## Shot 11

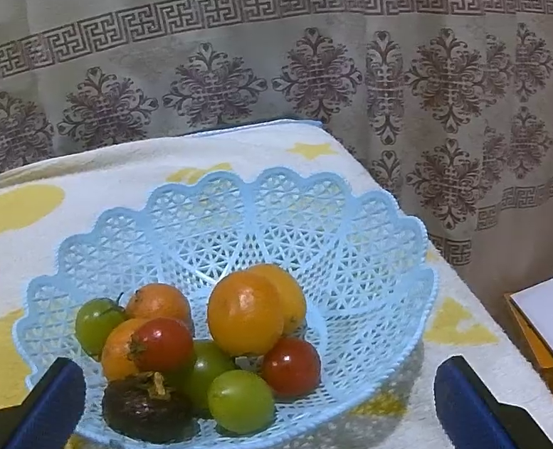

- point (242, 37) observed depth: 22.1 inches
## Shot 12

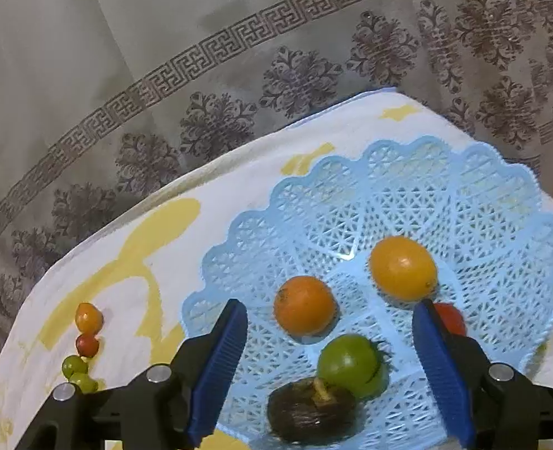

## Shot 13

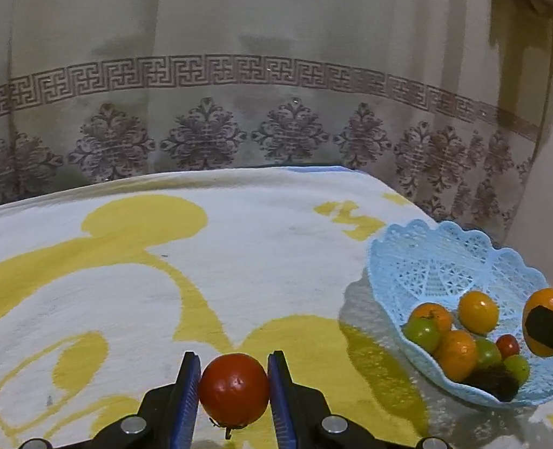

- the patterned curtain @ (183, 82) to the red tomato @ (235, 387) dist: 18.1 inches
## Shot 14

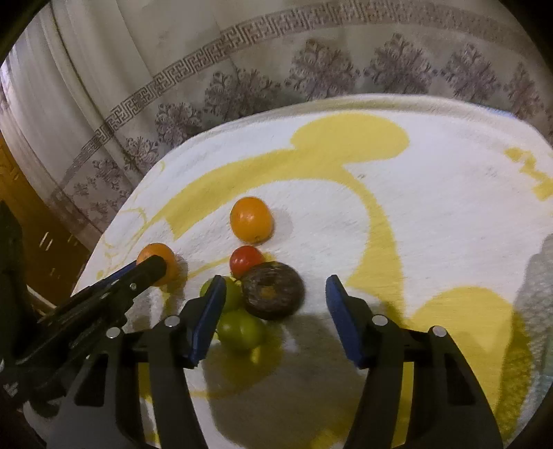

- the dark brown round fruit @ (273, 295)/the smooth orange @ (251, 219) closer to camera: the dark brown round fruit
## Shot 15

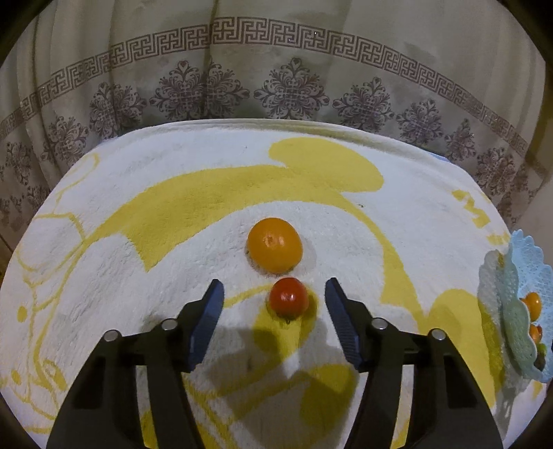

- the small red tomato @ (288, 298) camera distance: 4.9 inches
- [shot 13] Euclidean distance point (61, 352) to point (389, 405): 9.8 inches
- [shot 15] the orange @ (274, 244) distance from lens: 5.6 inches
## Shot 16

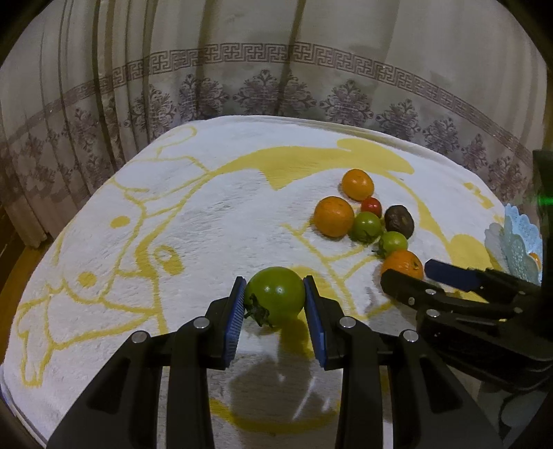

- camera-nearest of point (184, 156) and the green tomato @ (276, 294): the green tomato @ (276, 294)
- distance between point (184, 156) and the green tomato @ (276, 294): 10.1 inches
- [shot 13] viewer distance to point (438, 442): 2.5 inches
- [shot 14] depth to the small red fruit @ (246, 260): 6.0 inches
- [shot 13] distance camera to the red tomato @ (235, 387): 4.1 inches
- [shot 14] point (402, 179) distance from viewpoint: 6.4 inches
